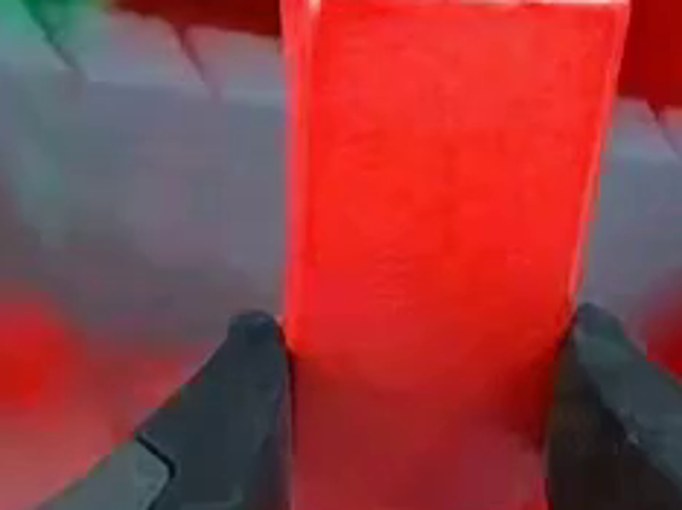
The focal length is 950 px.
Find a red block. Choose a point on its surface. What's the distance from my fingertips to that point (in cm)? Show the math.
Where the fingertips would meet: at (416, 359), depth ~ 11.0 cm
Red block: at (453, 39), depth ~ 8.6 cm
Ahead = object depth - fingertip depth = 8.6 - 11.0 = -2.4 cm
Right of the fingertips ~ 0.1 cm
Down from the fingertips ~ -3.3 cm
Distance = sqrt(ahead**2 + right**2 + down**2) = sqrt((-2.4)**2 + 0.1**2 + (-3.3)**2) = 4.1 cm
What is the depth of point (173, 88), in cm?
22.2
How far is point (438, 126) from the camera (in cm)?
8.9
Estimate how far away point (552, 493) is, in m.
0.096
